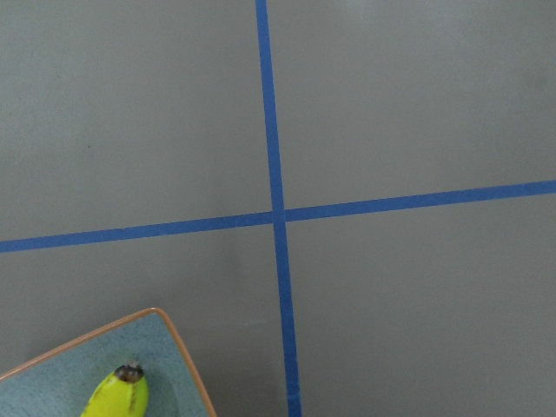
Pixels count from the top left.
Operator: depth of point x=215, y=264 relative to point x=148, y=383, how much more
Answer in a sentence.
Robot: The range offset of point x=215, y=264 beyond point x=148, y=383 is 2.3 inches.
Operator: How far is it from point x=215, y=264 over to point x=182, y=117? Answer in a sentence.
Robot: Measured point to point, point x=215, y=264 and point x=182, y=117 are 5.3 inches apart.
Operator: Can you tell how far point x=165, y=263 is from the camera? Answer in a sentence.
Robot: In this image, the depth of point x=165, y=263 is roughly 13.2 inches.
